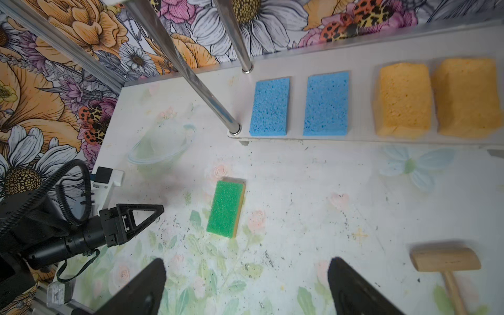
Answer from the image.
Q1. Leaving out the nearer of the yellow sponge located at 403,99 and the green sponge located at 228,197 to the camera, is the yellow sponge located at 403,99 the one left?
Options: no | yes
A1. no

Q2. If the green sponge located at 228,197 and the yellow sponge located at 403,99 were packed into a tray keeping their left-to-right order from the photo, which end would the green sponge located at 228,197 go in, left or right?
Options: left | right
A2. left

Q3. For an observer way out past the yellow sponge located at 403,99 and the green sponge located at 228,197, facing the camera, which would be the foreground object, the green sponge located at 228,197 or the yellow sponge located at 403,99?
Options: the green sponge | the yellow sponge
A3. the green sponge

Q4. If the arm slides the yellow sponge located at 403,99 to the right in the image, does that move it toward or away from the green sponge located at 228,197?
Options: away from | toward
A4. away from

